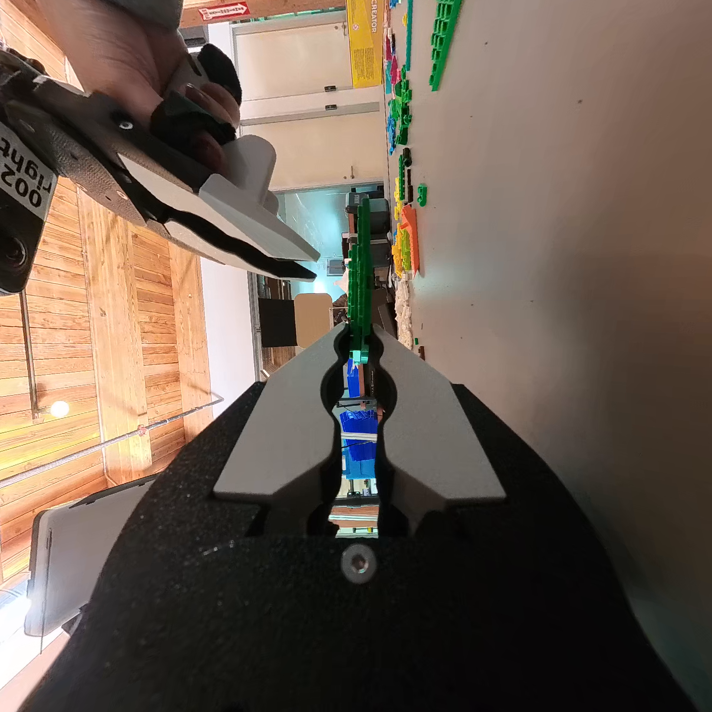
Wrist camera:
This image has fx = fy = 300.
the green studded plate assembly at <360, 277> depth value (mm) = 119
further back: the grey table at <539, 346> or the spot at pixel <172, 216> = spot at pixel <172, 216>
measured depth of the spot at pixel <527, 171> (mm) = 89
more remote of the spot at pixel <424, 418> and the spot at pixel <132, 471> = spot at pixel <132, 471>
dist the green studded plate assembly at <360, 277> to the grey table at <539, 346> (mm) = 67
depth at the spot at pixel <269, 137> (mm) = 4048
